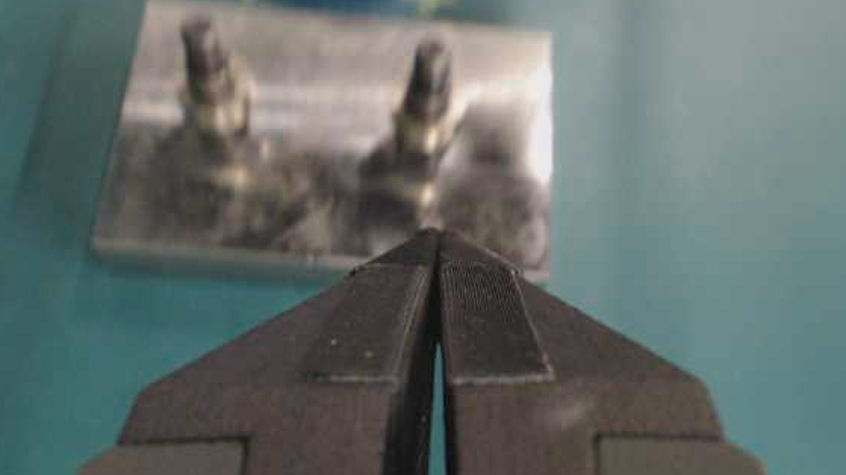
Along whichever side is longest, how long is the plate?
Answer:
14.8 centimetres
